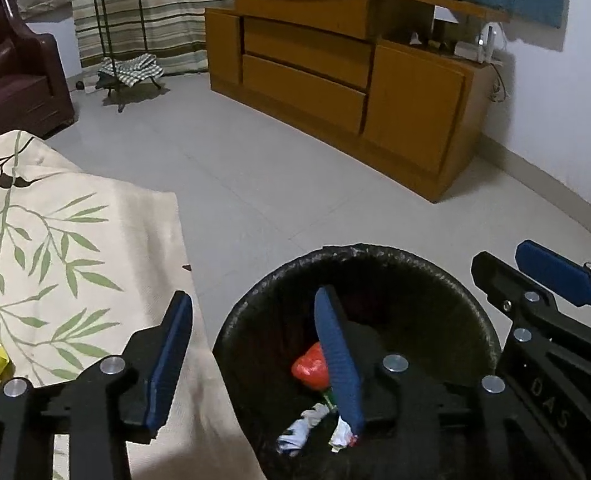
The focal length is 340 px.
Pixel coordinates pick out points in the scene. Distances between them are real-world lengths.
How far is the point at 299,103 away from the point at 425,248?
0.785 m

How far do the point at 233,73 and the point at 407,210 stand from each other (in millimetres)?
1065

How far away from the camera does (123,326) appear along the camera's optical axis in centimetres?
14.3

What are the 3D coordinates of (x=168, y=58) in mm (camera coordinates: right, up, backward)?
(-762, 1117, -1784)

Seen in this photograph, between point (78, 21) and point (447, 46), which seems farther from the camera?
point (78, 21)

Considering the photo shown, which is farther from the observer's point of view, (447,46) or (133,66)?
(133,66)

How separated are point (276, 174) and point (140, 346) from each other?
117.2 centimetres

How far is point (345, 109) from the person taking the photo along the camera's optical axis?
1.203 metres

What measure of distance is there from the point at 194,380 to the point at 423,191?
45.85 inches

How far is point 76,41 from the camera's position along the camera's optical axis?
1.635 metres

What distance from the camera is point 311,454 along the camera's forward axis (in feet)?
0.933

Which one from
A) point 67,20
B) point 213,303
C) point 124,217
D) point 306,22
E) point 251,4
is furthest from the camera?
point 67,20

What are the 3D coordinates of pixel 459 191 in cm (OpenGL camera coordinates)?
(64.8, 17.7, -122.3)

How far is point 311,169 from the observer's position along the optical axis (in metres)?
1.260

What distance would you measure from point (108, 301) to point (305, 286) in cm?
20.8

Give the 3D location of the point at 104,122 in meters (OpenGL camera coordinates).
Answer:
(-0.990, 0.612, -1.507)

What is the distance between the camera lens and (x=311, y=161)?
129.8 centimetres

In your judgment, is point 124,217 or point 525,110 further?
point 525,110

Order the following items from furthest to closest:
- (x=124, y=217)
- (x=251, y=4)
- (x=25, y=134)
(x=251, y=4) > (x=25, y=134) > (x=124, y=217)

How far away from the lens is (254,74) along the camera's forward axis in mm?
1429

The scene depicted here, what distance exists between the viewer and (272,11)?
3.673 feet

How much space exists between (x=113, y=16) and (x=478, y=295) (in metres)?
2.195

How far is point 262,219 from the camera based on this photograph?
1.068 m
